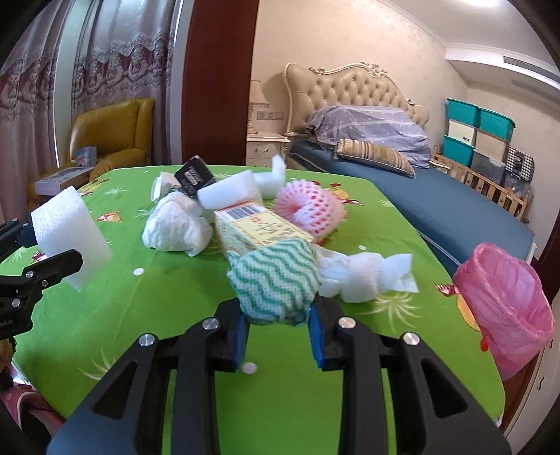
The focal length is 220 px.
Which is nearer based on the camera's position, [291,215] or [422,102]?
[291,215]

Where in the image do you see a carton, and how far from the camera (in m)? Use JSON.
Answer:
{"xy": [259, 228], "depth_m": 0.200}

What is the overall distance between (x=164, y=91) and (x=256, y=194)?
1.772 m

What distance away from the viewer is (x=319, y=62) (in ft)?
5.369

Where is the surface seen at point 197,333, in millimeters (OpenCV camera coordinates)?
(-31, 39, 70)

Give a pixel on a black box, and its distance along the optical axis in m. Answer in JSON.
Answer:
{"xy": [194, 175], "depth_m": 0.239}

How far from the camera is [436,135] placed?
240.7cm

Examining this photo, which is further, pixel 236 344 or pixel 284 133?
pixel 284 133

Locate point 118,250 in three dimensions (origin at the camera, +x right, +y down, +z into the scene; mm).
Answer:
(-210, 26, 223)

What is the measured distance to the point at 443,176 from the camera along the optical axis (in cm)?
154.3

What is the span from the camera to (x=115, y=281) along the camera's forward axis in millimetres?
181

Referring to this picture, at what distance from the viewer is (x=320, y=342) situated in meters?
0.072

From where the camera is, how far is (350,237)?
29.3cm

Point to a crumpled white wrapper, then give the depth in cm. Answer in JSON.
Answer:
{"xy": [175, 228], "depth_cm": 20.6}

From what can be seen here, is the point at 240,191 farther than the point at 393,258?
Yes

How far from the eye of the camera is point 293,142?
1.900 m

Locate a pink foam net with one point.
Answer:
(308, 210)

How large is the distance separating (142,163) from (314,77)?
65.41 inches

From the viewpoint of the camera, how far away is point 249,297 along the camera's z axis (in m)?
0.090

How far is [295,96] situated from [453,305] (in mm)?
2012

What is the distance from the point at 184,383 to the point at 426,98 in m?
3.475
